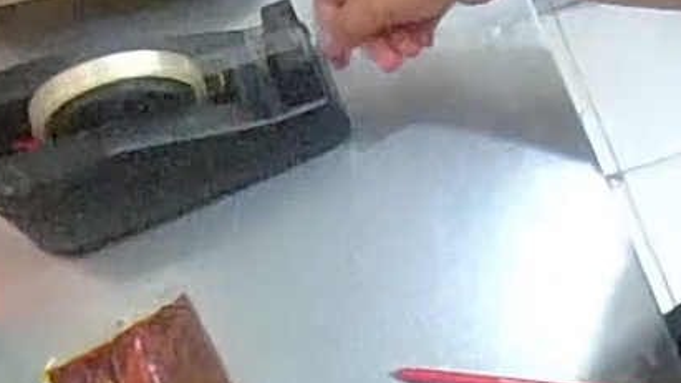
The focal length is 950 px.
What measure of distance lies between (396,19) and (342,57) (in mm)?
51

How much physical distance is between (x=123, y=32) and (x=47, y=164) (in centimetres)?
18.4

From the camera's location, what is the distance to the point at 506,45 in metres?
0.601

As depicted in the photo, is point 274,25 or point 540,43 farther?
point 540,43

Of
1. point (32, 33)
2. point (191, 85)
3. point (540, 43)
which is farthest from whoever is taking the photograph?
point (32, 33)

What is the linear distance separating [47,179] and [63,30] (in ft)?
0.624

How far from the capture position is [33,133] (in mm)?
518

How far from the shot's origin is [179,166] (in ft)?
1.805

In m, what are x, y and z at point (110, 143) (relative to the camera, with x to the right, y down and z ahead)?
(-0.122, -0.026, 0.521)

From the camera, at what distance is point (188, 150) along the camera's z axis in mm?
537

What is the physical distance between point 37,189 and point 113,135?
48 mm

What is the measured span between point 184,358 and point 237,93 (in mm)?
157

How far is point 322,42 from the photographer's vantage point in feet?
1.782

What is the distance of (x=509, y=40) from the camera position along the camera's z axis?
23.58 inches

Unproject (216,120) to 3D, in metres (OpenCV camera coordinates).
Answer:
(-0.068, -0.040, 0.533)

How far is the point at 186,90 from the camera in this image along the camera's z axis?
521 millimetres

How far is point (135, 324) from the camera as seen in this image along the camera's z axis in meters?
0.566

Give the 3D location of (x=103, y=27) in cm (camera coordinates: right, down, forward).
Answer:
(-16.3, -11.4, 67.2)

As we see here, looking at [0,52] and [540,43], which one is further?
[0,52]

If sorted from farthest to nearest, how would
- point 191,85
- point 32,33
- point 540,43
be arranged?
point 32,33
point 540,43
point 191,85

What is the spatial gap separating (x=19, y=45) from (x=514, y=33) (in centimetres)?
34.3

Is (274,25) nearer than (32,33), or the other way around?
(274,25)

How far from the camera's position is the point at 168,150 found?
0.532m
